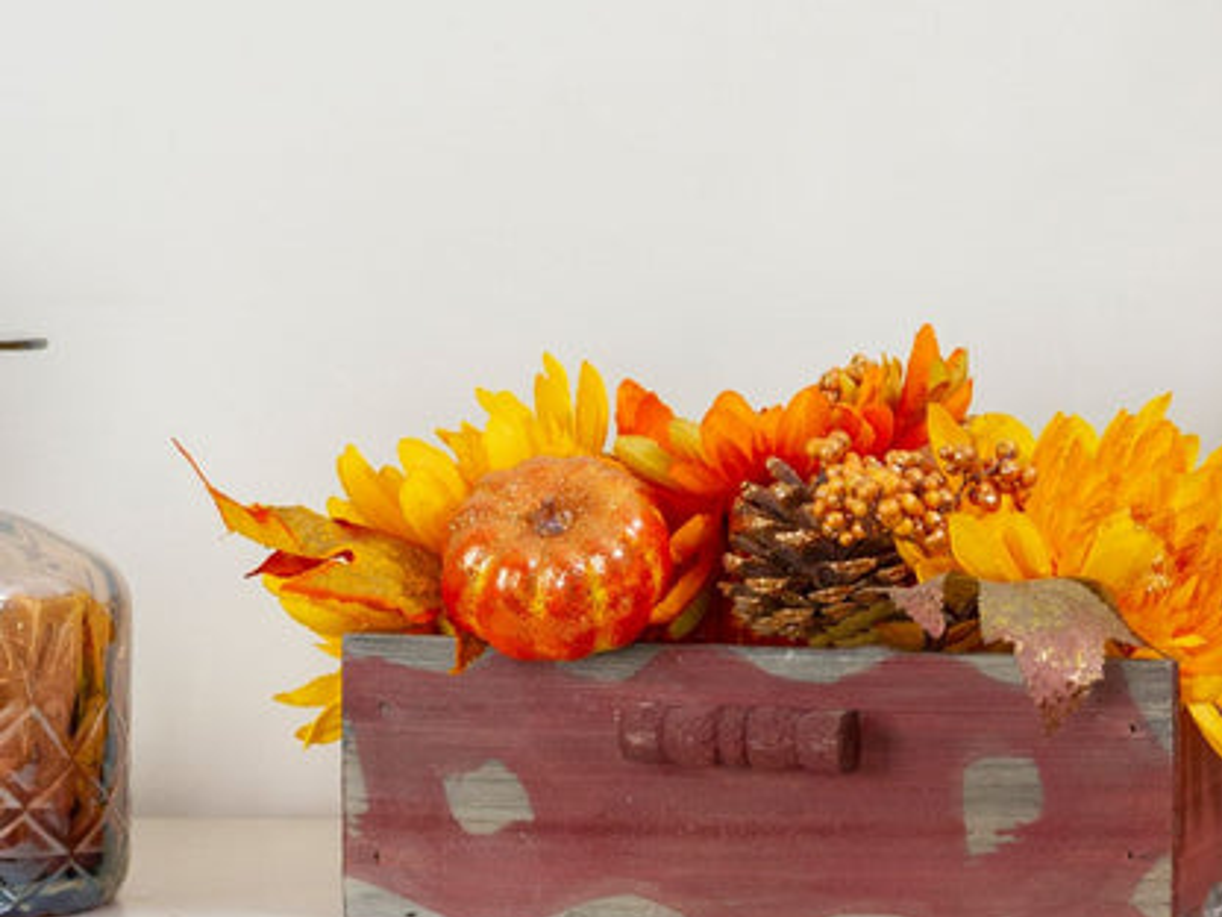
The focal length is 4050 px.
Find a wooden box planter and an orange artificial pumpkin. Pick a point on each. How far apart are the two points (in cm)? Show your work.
Wooden box planter: at (776, 803), depth ≈ 114.7 cm
Orange artificial pumpkin: at (556, 559), depth ≈ 114.1 cm
Offset in the image plane ≈ 9.3 cm
Depth offset = 114.7 - 114.1 = 0.6 cm
Total distance = √(offset in the image plane² + depth offset²) = √(9.3² + 0.6²) = 9.3 cm
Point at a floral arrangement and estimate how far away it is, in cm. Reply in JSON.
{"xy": [809, 539], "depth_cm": 113.8}
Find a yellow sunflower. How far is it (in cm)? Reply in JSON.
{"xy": [1155, 562], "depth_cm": 112.8}
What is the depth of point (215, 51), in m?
1.351
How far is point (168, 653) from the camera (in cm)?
135.8
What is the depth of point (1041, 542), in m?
1.129
